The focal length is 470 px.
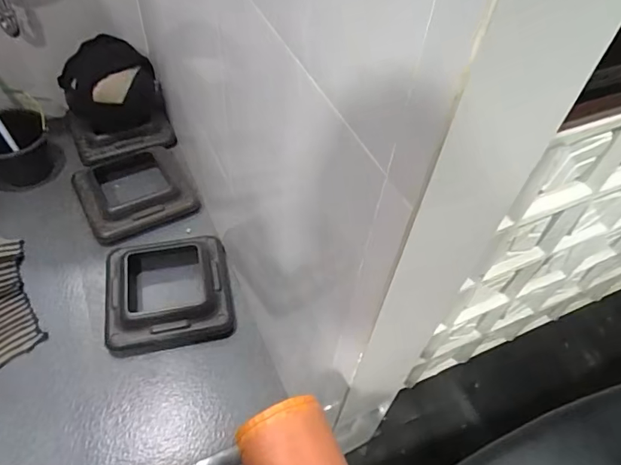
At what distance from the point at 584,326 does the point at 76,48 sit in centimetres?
198.8

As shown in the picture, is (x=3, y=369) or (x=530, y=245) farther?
(x=3, y=369)

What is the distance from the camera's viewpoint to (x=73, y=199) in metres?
1.725

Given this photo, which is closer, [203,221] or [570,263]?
[570,263]

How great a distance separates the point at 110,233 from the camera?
5.360 feet

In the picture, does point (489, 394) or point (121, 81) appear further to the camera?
point (121, 81)

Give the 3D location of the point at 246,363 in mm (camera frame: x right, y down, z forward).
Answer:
(-190, 386, 1382)

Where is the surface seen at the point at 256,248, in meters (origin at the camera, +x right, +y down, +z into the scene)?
(-0.181, 0.053, 1.561)

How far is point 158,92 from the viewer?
6.035 ft

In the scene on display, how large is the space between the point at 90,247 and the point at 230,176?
545 mm

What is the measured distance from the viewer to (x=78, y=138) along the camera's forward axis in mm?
1844

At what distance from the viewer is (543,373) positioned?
1430 mm

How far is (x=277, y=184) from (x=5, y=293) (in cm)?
93.6

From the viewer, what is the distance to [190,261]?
5.283 ft

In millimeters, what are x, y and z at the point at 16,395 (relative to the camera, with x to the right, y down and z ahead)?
(-827, 460, 1316)

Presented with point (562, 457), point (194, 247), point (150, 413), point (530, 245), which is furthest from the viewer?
point (194, 247)

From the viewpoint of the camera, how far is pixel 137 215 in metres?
1.671

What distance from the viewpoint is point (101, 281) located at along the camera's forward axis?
1565mm

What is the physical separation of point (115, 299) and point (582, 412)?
1.296m

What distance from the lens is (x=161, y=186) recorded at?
1.789 m

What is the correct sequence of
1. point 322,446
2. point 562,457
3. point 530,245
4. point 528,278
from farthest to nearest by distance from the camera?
point 528,278 > point 530,245 > point 562,457 > point 322,446

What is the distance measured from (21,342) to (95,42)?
1068 mm

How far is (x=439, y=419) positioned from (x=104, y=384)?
97.7cm
